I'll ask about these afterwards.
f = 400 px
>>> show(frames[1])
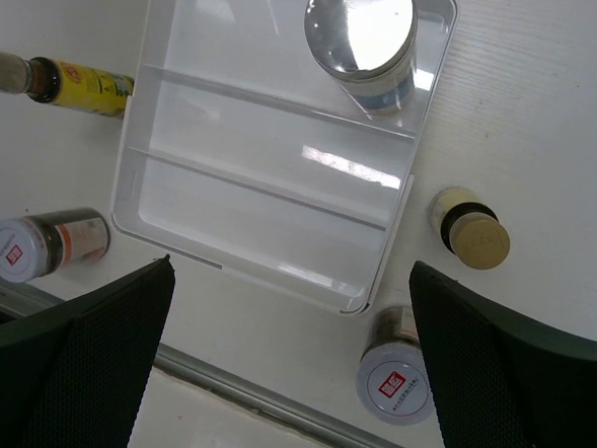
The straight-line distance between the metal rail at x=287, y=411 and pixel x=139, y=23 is 44 cm.
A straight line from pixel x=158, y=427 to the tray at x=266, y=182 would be 33 cm long.
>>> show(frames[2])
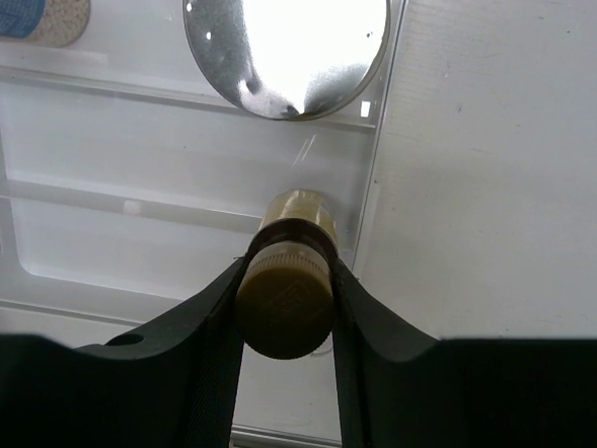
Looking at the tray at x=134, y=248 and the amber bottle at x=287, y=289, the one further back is the tray.
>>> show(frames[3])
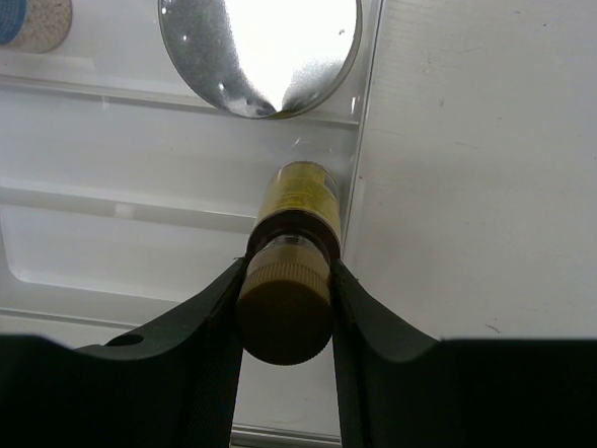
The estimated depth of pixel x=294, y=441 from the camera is 39 cm.
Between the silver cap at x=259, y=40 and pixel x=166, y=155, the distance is 19 cm.
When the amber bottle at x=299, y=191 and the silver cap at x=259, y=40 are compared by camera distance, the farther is the amber bottle.
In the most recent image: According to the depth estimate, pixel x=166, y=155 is 28 cm from the camera.
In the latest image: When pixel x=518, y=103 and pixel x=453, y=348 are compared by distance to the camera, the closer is pixel x=453, y=348.
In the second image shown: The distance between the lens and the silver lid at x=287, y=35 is 11 cm.
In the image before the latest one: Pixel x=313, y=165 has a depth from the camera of 27 cm.
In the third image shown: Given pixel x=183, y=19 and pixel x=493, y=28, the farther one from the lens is pixel x=493, y=28.
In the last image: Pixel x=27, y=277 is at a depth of 33 cm.
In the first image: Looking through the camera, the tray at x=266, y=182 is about 39 cm away.
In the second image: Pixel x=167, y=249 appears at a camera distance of 31 cm.
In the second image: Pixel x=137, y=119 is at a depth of 27 cm.
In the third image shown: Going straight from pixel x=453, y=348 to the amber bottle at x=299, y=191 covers 14 cm.
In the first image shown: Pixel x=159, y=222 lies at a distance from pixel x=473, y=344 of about 39 cm.
